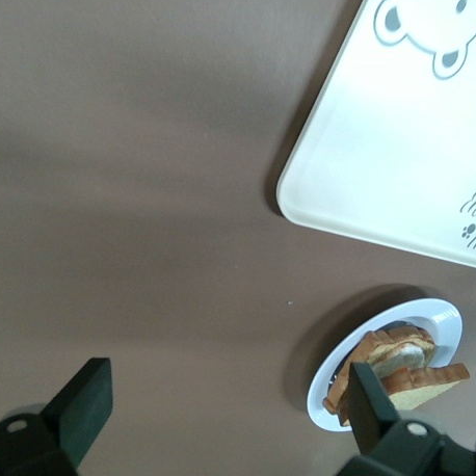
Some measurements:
What lateral offset separates the sandwich at x=398, y=365 from the gripper's fingertips (mm)? right: 174mm
Would moving the gripper 200mm in its pointing direction leave it still before the sandwich at x=398, y=365? yes
